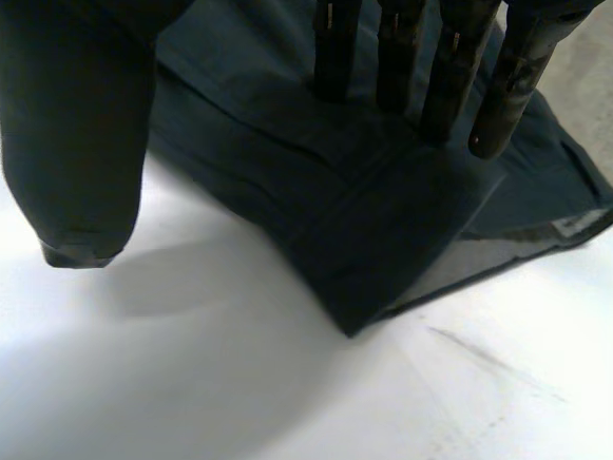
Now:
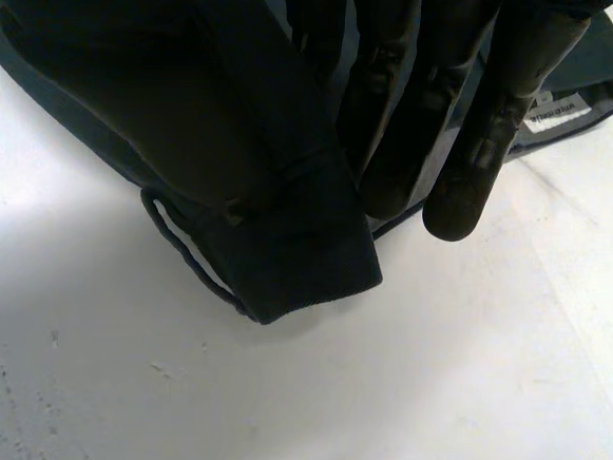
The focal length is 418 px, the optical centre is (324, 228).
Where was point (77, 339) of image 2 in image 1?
out of view
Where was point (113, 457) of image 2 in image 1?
out of view
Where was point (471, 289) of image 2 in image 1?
out of view
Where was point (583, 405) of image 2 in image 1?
out of view
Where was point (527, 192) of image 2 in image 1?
[463, 383]
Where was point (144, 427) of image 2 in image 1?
out of view
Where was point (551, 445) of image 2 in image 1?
out of view
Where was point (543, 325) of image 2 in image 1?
out of view
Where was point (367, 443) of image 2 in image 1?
out of view
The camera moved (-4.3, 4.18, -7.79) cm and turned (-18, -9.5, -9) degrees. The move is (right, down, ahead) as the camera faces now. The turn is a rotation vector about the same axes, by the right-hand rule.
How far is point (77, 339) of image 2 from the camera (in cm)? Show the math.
In image 1: out of view, so can't triangulate
Depth ≈ 13.0 cm
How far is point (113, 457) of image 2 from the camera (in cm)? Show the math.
In image 1: out of view, so can't triangulate
Depth ≈ 12.4 cm
